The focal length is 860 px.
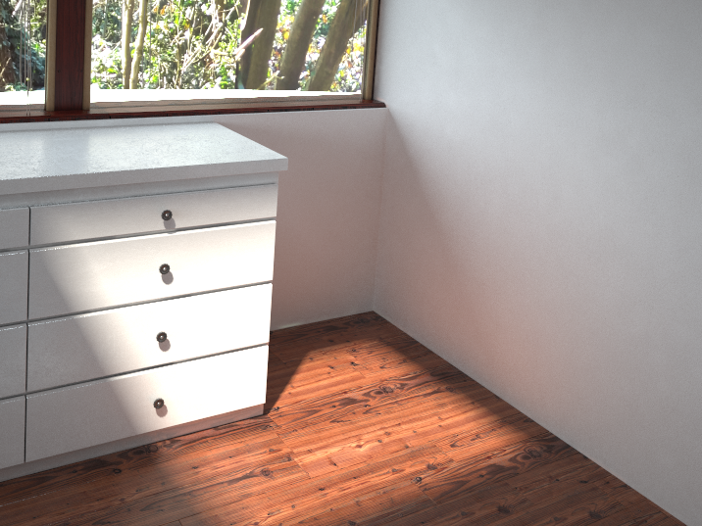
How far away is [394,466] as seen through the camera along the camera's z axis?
280 cm

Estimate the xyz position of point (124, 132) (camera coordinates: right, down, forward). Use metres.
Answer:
(-0.77, -0.44, 2.89)

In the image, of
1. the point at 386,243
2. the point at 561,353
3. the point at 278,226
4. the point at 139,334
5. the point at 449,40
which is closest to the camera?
the point at 139,334

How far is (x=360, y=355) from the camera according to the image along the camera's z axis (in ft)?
11.4

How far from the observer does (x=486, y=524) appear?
8.45 ft

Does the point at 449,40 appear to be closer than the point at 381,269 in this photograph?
Yes

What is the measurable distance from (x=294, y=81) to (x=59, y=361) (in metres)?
1.47

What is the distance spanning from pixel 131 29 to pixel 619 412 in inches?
81.8

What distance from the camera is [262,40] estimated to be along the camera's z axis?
330 cm

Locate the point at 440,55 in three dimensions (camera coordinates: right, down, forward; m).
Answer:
(0.35, -0.79, 3.23)

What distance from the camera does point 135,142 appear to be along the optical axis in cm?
277

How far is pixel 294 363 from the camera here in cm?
338

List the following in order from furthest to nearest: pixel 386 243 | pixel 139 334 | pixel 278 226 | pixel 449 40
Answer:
1. pixel 386 243
2. pixel 278 226
3. pixel 449 40
4. pixel 139 334

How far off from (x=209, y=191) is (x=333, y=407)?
929mm

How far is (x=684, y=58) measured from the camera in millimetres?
2327

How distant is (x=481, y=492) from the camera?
2710 mm

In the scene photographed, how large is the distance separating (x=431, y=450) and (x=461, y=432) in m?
0.16

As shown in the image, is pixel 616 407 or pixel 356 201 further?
pixel 356 201

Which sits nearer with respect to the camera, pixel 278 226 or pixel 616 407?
pixel 616 407

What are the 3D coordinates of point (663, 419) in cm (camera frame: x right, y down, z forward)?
(91, 44, 263)

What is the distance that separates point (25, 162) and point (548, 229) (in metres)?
1.66

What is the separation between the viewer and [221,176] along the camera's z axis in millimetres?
2627

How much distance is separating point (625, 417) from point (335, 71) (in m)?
1.72
